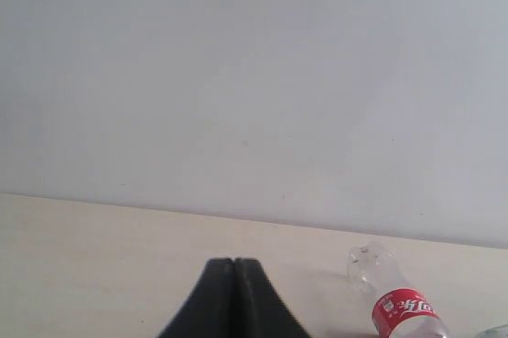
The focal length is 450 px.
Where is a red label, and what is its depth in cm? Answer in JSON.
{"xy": [403, 304], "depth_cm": 45.7}
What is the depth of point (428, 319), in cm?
43.6
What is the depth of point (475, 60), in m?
0.681
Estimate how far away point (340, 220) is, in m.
0.750
